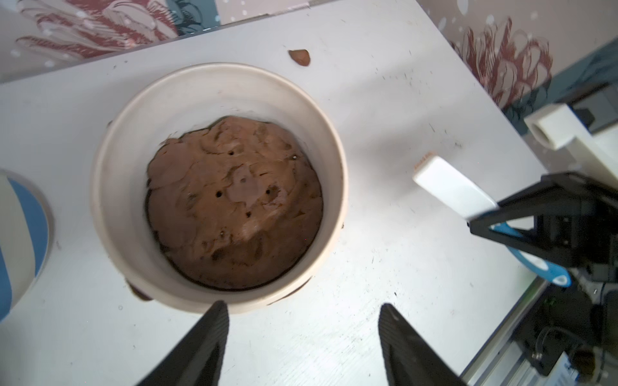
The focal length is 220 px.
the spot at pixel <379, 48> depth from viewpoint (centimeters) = 50.9
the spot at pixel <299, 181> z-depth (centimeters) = 25.6
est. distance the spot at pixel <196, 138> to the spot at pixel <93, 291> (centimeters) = 22.7
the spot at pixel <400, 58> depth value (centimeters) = 51.4
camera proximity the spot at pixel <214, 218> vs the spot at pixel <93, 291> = spot at pixel <214, 218>
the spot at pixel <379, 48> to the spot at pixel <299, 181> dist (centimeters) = 43.3
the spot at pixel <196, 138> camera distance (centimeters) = 24.3
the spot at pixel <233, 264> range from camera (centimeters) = 21.3
